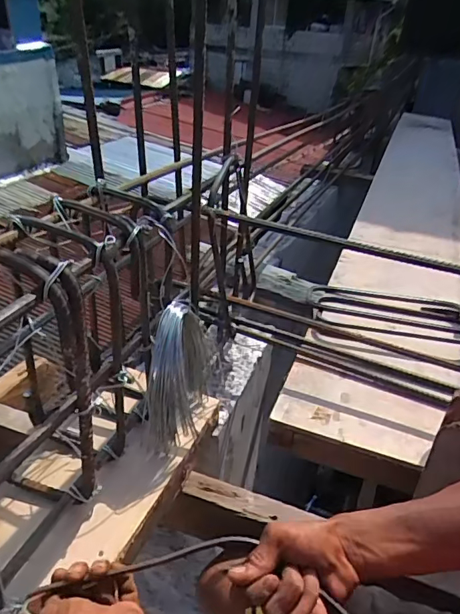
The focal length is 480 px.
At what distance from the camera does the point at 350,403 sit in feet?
2.381

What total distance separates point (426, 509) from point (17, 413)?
59.6 centimetres

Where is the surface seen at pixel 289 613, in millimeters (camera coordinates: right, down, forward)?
(48, 249, 388)

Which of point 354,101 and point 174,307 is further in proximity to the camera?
point 354,101

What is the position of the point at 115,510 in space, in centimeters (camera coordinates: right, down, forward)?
(-13.1, 23.3, 54.7)

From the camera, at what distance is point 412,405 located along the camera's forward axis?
2.403 ft

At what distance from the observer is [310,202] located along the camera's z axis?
168.5 cm

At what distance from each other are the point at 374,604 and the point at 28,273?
0.454m

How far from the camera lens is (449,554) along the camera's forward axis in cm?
41.6

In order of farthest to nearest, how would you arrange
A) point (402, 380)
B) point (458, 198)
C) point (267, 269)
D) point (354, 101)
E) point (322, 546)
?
point (354, 101), point (458, 198), point (267, 269), point (402, 380), point (322, 546)

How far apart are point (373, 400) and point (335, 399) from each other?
0.196ft

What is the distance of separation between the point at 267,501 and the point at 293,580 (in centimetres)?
23.8

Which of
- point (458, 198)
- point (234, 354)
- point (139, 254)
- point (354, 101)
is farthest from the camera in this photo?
point (354, 101)

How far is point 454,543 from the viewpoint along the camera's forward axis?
0.413 m

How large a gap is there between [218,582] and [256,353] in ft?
1.446

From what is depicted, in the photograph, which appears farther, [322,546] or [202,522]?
[202,522]

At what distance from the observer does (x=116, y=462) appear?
1.958ft

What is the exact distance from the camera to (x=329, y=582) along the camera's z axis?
413mm

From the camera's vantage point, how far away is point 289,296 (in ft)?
3.734

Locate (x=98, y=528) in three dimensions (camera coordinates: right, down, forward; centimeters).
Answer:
(-14.5, 24.5, 52.7)

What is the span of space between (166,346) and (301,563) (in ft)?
0.937

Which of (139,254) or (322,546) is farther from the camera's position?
(139,254)

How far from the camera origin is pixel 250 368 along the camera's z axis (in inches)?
36.27
